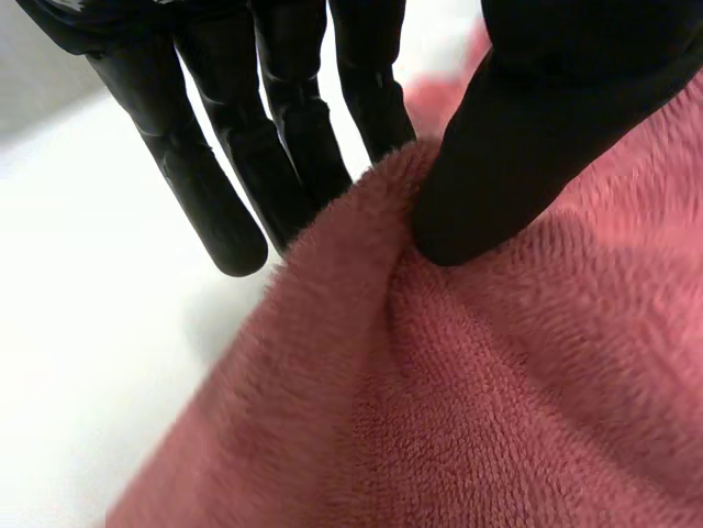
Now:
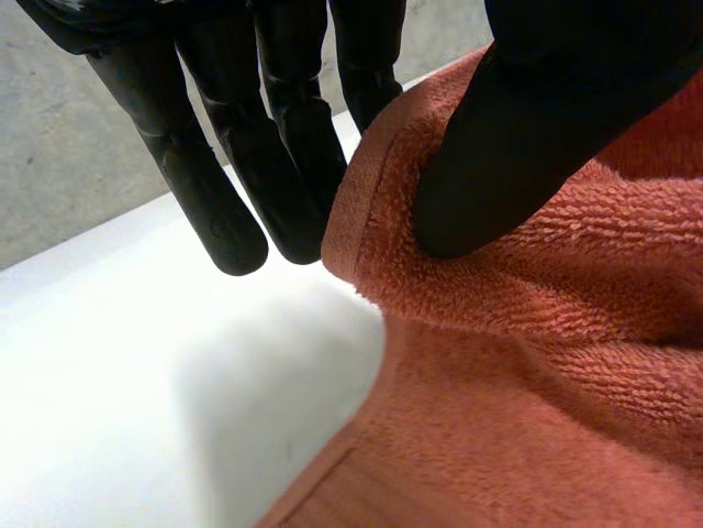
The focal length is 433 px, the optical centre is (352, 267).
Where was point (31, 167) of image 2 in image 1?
out of view
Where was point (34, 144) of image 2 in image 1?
out of view
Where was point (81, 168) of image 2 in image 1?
out of view
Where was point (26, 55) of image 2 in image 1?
out of view
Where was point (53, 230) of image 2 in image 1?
out of view
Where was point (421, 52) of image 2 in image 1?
out of view
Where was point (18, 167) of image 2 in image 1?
out of view
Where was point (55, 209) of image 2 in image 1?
out of view
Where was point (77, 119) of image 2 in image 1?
out of view
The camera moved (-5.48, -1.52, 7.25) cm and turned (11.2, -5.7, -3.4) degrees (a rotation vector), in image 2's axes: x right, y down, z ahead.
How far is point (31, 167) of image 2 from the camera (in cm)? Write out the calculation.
Same point in image 1: out of view, so can't triangulate
Estimated depth ≈ 50.4 cm
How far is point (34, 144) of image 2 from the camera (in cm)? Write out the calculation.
Same point in image 1: out of view, so can't triangulate
Estimated depth ≈ 50.0 cm
